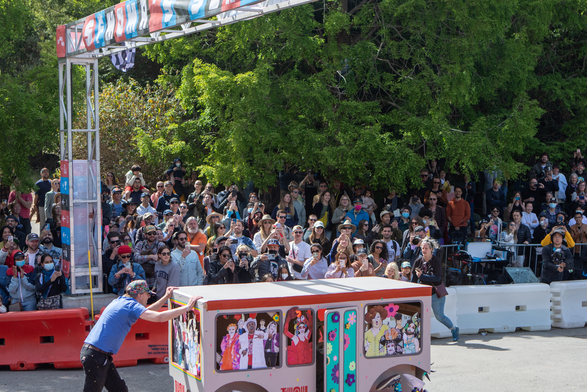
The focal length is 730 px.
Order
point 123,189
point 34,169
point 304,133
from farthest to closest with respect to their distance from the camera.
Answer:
point 34,169 > point 123,189 > point 304,133

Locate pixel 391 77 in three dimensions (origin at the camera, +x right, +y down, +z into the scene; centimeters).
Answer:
(232, -281, 1738)

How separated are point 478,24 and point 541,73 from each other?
6534 mm

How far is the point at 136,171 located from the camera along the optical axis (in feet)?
55.8

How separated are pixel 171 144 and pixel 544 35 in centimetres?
1036

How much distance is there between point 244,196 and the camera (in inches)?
729

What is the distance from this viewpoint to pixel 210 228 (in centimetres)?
1443

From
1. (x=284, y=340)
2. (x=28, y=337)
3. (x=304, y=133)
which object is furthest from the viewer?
(x=304, y=133)

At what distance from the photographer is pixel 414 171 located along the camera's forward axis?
1687 cm

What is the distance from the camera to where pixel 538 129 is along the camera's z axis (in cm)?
2310

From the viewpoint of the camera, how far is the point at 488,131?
57.1ft

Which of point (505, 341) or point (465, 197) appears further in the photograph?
point (465, 197)

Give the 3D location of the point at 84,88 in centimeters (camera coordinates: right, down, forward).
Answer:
(-486, -249, 1723)

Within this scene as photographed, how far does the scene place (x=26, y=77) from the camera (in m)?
16.2

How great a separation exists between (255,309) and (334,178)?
10558mm

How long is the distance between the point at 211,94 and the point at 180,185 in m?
2.87

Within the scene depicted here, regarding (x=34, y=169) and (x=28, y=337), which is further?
(x=34, y=169)

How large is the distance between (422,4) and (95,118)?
8053 mm

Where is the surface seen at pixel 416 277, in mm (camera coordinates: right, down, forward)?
(2146, 1418, 12691)

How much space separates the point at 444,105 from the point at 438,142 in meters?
0.89

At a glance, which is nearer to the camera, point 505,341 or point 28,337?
point 28,337

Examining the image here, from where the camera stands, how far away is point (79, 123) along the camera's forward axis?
19387 mm

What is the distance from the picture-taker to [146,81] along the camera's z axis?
2763 centimetres
